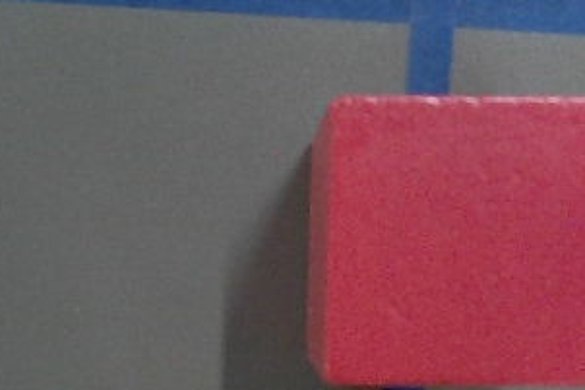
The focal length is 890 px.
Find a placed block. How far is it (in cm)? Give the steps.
Location: (458, 239)
Edges: (456, 384), (460, 95)
Size in pixels = sqrt((460 - 456)^2 + (384 - 95)^2) = 289 px
Actual size ≈ 5.1 cm
Distance from the camera = focal length * actual size / size in pixels = 890 * 5.1 / 289 = 15.7 cm
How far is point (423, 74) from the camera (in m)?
0.204
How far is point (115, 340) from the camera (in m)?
0.209
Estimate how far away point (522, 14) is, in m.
0.203
